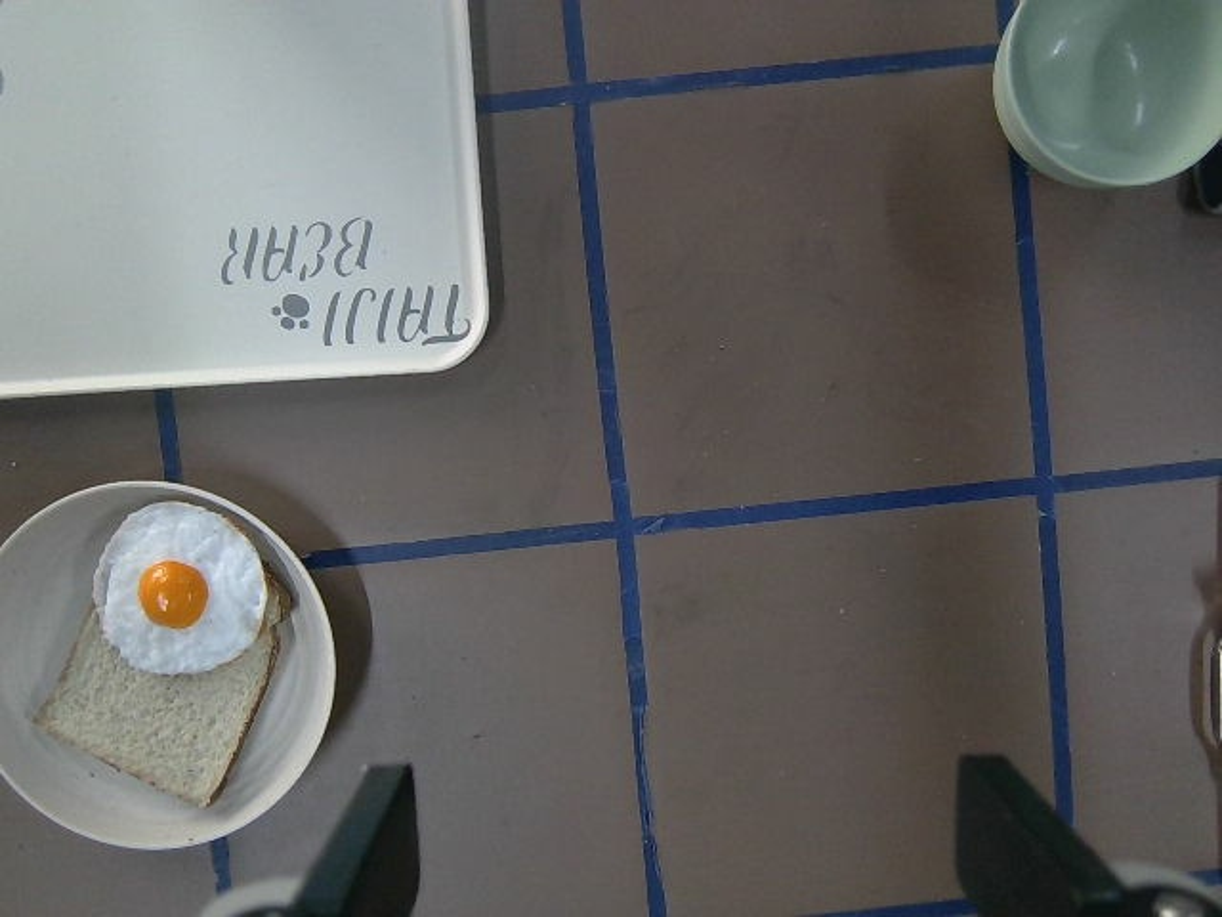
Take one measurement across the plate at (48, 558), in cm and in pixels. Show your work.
Physical span ≈ 19.9 cm
Edge pixels: (168, 484), (168, 847)
Span in the image = 847 − 484 = 363 px
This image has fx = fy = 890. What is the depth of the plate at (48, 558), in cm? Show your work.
Depth = focal length × physical span / span in the image = 890 × 19.9 / 363 = 48.8 cm
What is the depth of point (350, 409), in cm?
49.1
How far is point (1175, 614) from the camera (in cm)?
50.3
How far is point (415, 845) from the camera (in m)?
0.148
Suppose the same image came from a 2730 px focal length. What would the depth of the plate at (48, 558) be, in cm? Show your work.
Depth = focal length × physical span / span in the image = 2730 × 19.9 / 363 = 149.7 cm
